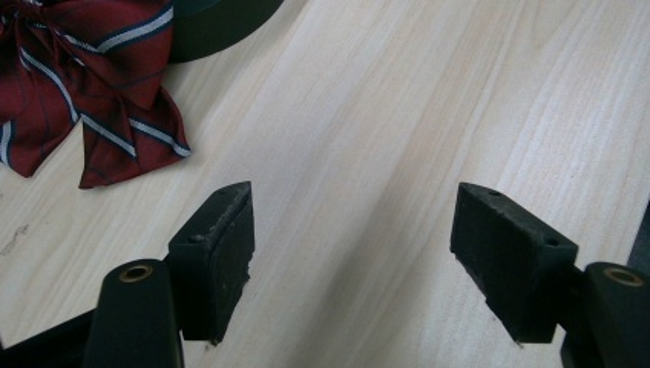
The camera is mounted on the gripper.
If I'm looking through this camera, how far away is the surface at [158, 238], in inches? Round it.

The depth is 6 in.

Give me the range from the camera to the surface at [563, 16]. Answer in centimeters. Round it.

The surface at [563, 16] sits about 17 cm away.

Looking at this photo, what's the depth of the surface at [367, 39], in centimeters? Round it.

It's about 18 cm away.

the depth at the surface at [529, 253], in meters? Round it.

Somewhere near 0.07 m.

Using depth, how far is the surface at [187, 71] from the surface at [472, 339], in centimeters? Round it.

The distance is about 20 cm.

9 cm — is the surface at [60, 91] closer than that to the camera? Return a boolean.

false

